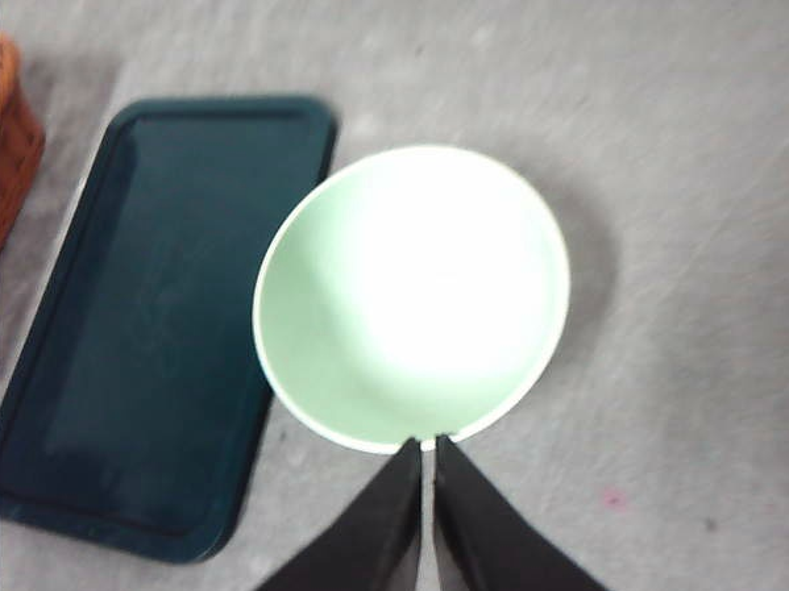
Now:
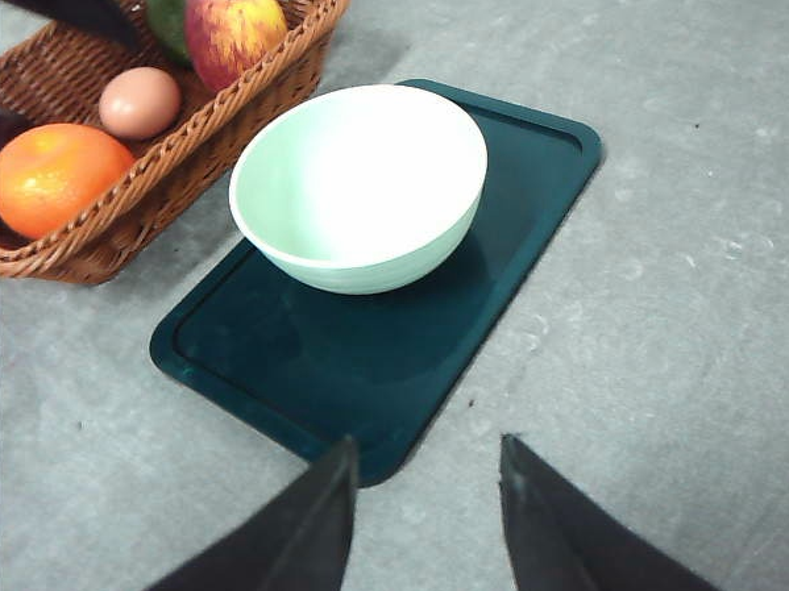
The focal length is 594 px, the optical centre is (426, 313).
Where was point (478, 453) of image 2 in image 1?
[301, 484]
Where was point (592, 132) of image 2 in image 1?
[319, 100]
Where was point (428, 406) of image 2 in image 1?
[241, 459]
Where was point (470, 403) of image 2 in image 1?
[283, 436]
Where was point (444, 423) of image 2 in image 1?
[264, 465]
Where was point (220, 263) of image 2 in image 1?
[11, 386]
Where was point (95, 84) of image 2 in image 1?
out of view
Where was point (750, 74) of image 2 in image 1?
out of view
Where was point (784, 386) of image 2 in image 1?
hidden
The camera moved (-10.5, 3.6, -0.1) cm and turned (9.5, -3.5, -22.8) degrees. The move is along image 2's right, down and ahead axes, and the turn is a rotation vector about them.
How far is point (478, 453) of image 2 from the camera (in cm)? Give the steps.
Match in image 1: (301, 484)
Lens distortion: small
With the camera's turn undone = (301, 484) rotated by (-9.5, 3.5, 22.8) degrees = (253, 532)
Parallax in x = 253 - 478 = -225 px
Pixels from centre = 253 - 426 = -173 px
Depth = (focal length · move right - pixels from centre · move ahead) / parallax = (594 · (-10.5) - (-173) · (-0.1)) / (-225) = (-6237 - 17.3) / (-225) = -6254.3 / (-225) = 27.8 cm
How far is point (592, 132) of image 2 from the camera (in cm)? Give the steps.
Match in image 1: (319, 100)
Lens distortion: small
With the camera's turn undone = (319, 100) rotated by (-9.5, 3.5, 22.8) degrees = (427, 188)
Parallax in x = 427 - 592 = -165 px
Pixels from centre = 427 - 426 = 1 px
Depth = (focal length · move right - pixels from centre · move ahead) / parallax = (594 · (-10.5) - 1 · (-0.1)) / (-165) = (-6237 - (-0.1)) / (-165) = -6236.9 / (-165) = 37.8 cm
